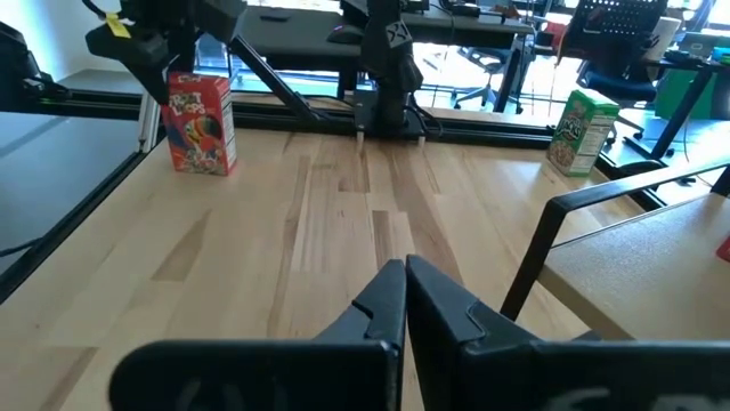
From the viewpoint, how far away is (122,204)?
0.42 meters

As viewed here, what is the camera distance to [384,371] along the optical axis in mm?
35

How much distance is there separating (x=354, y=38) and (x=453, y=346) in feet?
3.42

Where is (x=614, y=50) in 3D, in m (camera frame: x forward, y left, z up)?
(2.158, -1.432, 0.911)

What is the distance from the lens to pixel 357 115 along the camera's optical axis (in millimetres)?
659

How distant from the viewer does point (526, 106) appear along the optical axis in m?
3.35

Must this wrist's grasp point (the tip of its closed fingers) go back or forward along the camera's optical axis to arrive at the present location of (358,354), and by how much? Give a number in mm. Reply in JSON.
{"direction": "back", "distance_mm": 73}

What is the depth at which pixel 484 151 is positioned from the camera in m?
0.66

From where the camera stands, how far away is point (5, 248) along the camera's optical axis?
34.9cm

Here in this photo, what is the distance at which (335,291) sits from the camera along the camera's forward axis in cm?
35.4

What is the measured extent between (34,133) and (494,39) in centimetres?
107.2

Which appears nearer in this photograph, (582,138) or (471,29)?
(582,138)

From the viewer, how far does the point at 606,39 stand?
210.4cm

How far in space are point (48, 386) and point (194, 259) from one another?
0.14 m

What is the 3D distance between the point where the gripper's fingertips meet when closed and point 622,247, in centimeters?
16.5

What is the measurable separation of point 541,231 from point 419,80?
479 mm

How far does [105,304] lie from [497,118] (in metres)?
0.73

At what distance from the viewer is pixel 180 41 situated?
16.94 inches

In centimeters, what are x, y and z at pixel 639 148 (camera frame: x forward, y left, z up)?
(302.7, -221.3, 46.8)

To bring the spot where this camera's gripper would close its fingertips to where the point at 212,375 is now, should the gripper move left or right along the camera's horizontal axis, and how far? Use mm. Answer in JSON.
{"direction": "left", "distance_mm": 26}

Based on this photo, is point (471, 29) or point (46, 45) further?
point (46, 45)

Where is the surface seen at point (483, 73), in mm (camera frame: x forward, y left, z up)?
(3382, -1029, 1208)

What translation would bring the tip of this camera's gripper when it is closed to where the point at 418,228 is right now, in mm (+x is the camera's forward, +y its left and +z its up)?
(340, -47, -9)

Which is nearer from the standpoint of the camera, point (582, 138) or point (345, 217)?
point (345, 217)

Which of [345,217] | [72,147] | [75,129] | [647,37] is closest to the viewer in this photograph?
[345,217]

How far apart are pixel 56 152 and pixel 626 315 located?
65.8 centimetres

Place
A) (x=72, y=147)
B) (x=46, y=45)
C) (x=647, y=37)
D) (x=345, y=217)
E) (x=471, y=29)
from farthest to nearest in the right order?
1. (x=46, y=45)
2. (x=647, y=37)
3. (x=471, y=29)
4. (x=72, y=147)
5. (x=345, y=217)
